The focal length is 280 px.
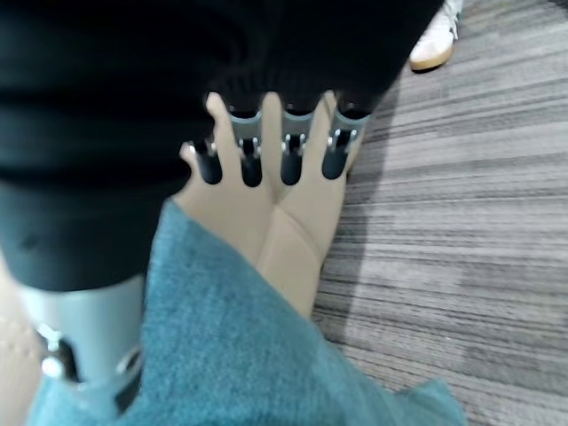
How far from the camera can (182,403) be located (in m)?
0.09

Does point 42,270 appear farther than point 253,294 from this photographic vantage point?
No

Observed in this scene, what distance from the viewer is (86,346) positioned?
62 millimetres

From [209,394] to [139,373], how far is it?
26mm

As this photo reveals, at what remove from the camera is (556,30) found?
0.56 meters

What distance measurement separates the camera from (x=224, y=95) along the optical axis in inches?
3.54

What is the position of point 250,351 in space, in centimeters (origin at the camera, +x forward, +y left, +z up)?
(10.3, 0.7, -4.6)

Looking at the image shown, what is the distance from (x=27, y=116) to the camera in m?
0.04

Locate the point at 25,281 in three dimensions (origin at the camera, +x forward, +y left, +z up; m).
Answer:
(0.053, 0.047, -0.010)

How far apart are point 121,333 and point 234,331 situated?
48 mm

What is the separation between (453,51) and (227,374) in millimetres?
892

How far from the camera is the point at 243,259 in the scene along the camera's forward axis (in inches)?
5.43

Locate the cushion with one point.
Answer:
(231, 356)

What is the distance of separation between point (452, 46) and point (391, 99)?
0.20m

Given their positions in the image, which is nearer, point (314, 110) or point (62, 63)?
point (62, 63)

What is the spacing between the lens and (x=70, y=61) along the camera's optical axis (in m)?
0.04

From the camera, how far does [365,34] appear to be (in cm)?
6.0

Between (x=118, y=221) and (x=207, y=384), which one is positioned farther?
(x=207, y=384)

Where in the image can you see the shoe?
[439, 35]
